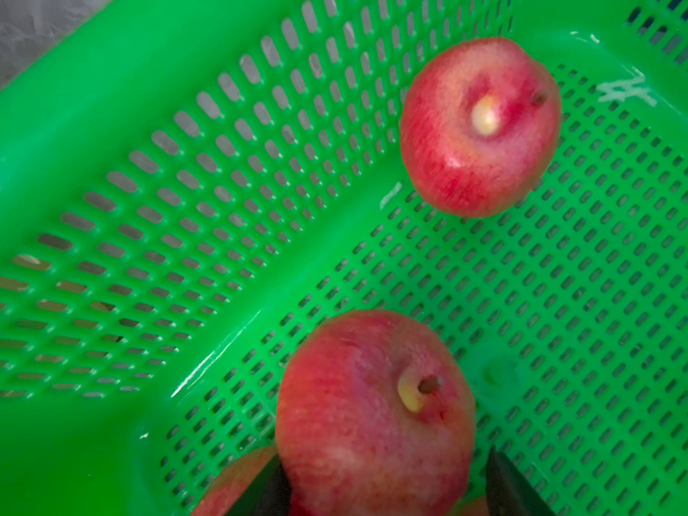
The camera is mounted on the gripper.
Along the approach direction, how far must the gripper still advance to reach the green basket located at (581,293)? Around 74 millimeters
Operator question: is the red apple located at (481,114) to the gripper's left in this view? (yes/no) No
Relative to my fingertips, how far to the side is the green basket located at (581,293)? Right: 90 millimeters
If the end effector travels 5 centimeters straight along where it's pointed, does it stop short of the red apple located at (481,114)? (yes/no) Yes
